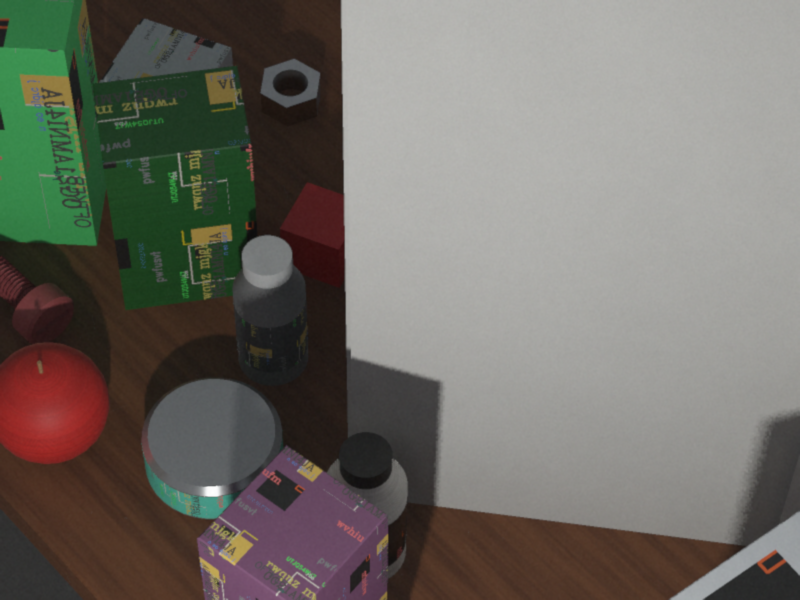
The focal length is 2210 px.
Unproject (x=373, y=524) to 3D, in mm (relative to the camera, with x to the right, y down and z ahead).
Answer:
(-13, 113, 1110)

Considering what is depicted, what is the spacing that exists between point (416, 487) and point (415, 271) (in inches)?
8.61

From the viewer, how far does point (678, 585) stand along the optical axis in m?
1.31

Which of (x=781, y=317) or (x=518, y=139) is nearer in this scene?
(x=518, y=139)

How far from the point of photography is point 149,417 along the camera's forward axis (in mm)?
1338

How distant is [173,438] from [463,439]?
180mm

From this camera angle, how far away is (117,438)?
136.9 cm

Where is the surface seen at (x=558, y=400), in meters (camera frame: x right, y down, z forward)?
(0.088, 0.056, 1.230)

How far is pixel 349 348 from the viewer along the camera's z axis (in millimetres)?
1230

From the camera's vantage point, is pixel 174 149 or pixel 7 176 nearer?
pixel 174 149

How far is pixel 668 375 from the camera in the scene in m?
1.20

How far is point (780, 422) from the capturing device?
1.22m

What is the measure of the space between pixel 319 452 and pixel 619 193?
1.181 ft

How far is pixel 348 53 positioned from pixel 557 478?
0.37 m

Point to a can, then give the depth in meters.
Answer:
(208,443), 1.326 meters

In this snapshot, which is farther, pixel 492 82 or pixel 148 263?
pixel 148 263

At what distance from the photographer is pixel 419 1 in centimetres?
98.6

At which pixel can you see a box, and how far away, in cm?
(177, 183), 133.0 cm

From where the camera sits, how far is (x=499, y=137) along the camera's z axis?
105.4 centimetres
